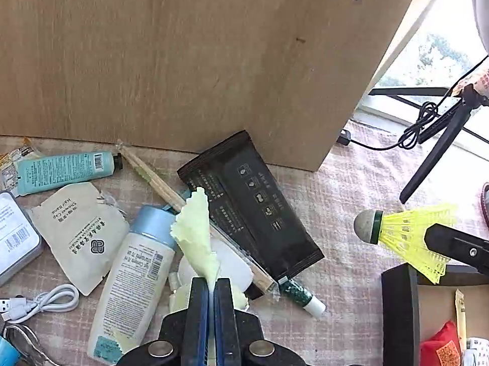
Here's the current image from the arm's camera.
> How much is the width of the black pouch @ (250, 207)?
Roughly 6.4 cm
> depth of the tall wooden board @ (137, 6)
Roughly 19.9 cm
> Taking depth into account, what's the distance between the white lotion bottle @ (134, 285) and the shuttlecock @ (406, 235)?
Roughly 21.3 cm
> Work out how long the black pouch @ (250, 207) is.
Roughly 14.3 cm
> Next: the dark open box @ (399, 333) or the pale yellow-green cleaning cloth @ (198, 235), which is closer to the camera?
The pale yellow-green cleaning cloth
